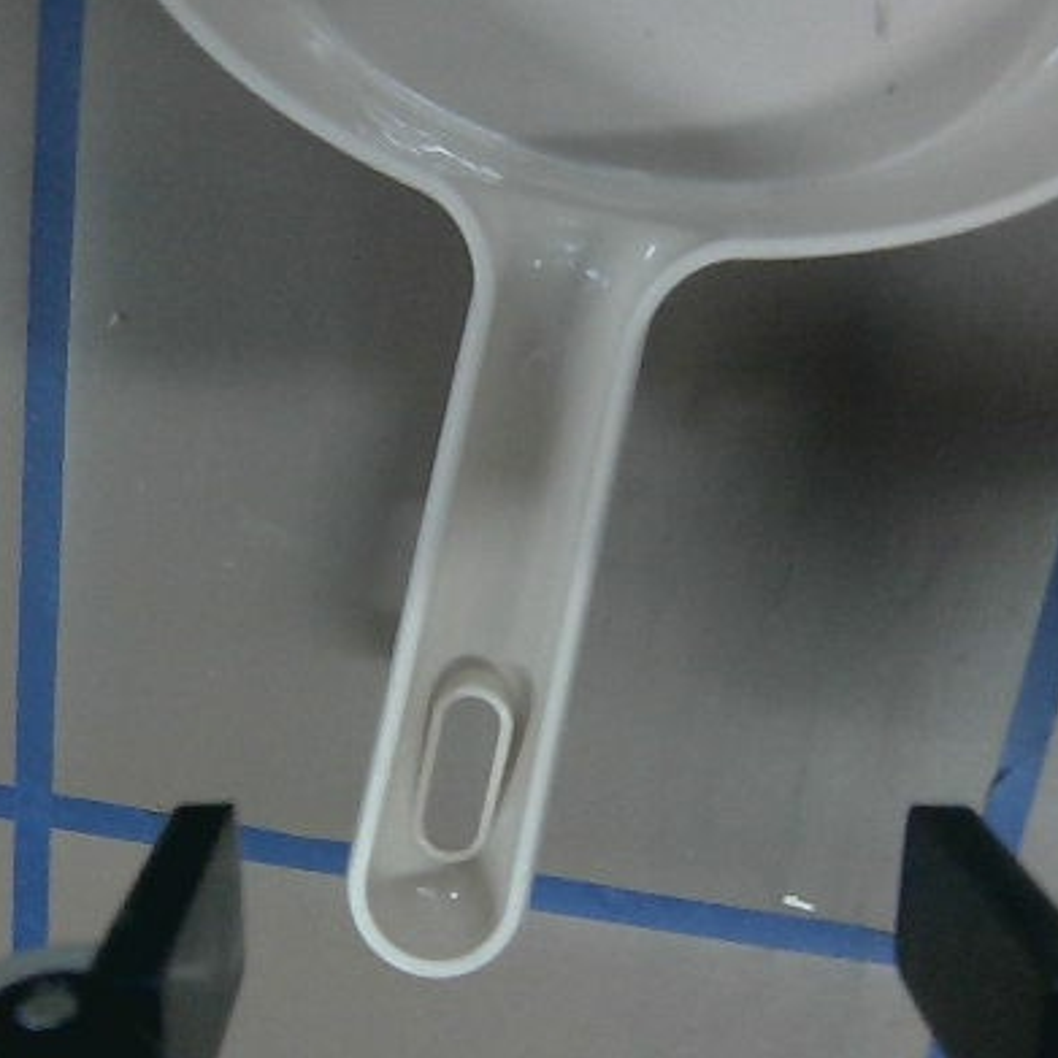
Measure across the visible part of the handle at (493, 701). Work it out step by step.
Actual size ≈ 15.8 cm
Opposite edges: (450, 974), (573, 210)
Size in the image = sqrt((573 - 450)^2 + (974 - 210)^2) = 774 px
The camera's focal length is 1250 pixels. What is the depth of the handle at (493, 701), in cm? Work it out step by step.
Depth = focal length * actual size / size in the image = 1250 * 15.8 / 774 = 25.5 cm
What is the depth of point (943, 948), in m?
0.13
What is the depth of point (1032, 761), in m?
0.29
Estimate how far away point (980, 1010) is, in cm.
12.3
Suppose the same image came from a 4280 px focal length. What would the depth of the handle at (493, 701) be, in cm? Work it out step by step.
Depth = focal length * actual size / size in the image = 4280 * 15.8 / 774 = 87.4 cm
